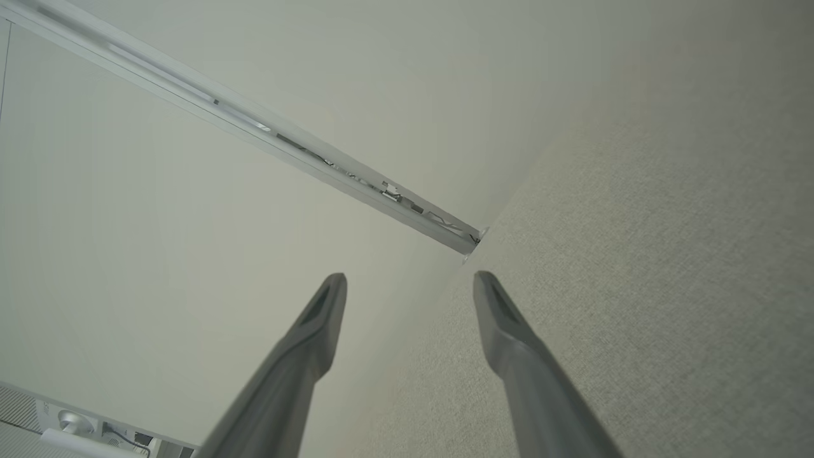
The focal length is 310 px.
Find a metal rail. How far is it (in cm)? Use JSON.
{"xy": [254, 134], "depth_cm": 64.1}
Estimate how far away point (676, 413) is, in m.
0.146
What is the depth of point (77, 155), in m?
0.626
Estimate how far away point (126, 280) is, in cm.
72.9
